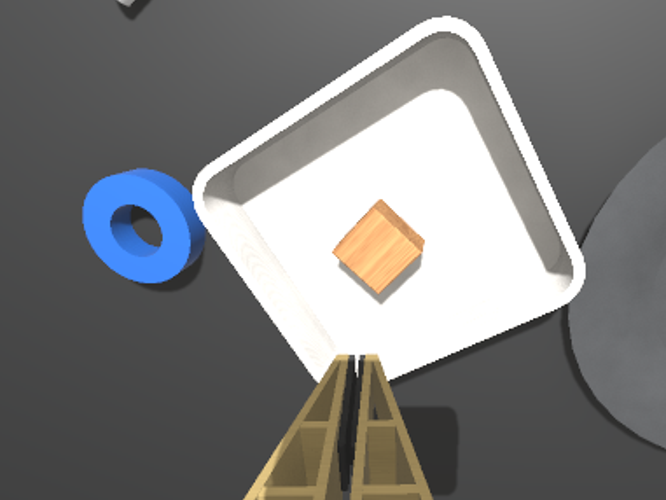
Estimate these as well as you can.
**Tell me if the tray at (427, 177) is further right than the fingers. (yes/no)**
Yes

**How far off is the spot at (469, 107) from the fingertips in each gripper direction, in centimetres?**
About 5.0 cm right, 5.2 cm up and 16.1 cm forward.

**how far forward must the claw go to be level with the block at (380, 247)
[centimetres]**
13.9 cm more.

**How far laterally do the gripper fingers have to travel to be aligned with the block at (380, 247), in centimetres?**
From here, 0.3 cm right.

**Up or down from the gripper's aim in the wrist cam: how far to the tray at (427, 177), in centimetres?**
Around 1.5 cm up, I think.

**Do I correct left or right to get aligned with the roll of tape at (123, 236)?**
Pretty sure it's left.

